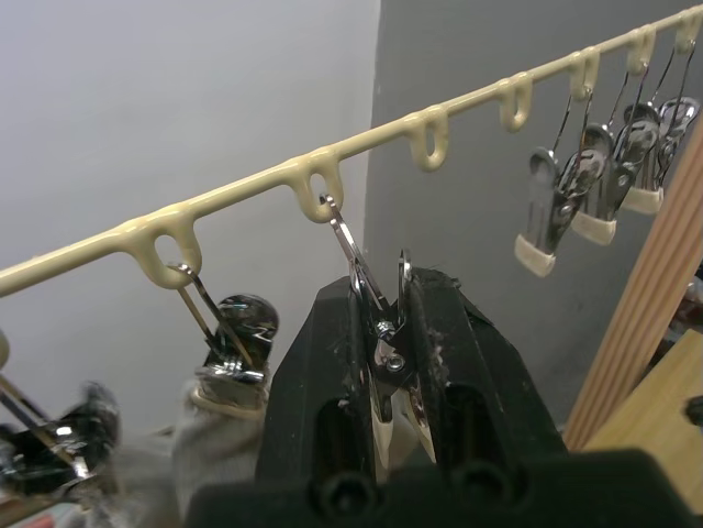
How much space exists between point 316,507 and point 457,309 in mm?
43

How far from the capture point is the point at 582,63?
0.531 ft

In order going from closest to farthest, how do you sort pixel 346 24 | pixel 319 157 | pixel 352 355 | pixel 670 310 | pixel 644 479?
pixel 644 479 → pixel 352 355 → pixel 319 157 → pixel 670 310 → pixel 346 24

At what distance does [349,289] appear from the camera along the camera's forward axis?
0.10m

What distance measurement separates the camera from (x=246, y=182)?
0.10 meters

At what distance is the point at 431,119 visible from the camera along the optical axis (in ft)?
0.40

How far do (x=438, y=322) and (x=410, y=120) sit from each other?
0.07m

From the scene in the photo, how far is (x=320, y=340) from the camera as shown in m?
0.08

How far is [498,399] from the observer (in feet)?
0.21

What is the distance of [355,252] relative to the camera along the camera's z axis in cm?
10.5

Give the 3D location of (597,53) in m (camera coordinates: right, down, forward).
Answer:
(0.090, -0.079, 0.162)

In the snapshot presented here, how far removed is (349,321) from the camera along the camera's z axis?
81 millimetres

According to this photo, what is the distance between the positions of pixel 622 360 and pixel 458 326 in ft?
1.34

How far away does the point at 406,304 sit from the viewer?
3.52 inches

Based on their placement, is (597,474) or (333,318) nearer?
(597,474)

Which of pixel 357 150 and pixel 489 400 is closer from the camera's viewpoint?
pixel 489 400

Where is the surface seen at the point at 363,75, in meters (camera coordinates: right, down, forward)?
(0.011, -0.382, 0.875)

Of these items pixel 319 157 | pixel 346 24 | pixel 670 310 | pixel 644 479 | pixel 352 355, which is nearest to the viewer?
pixel 644 479

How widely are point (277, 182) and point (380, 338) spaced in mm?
46

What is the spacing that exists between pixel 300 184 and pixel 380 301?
35 mm

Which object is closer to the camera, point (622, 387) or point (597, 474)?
point (597, 474)

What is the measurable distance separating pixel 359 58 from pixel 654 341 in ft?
2.35

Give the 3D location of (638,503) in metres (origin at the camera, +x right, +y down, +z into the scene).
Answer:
(0.029, 0.025, 0.044)
